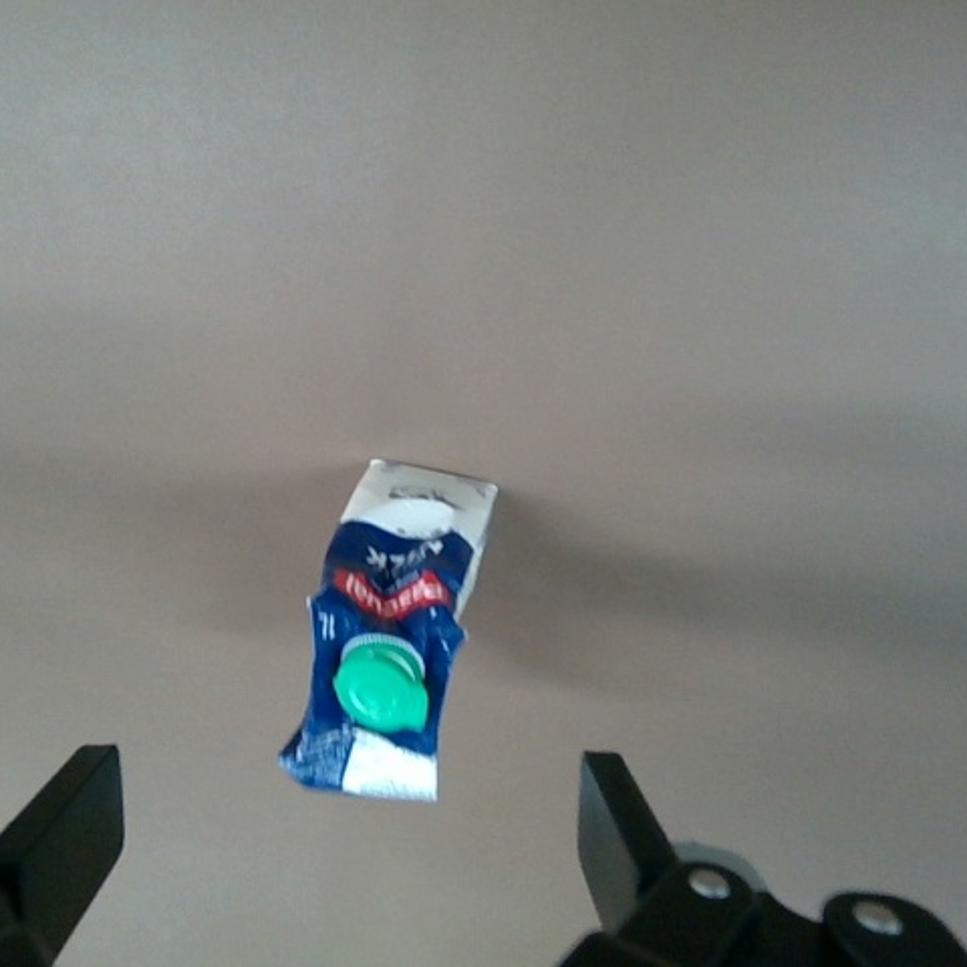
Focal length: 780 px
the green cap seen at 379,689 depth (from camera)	276 mm
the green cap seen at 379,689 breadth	32 mm
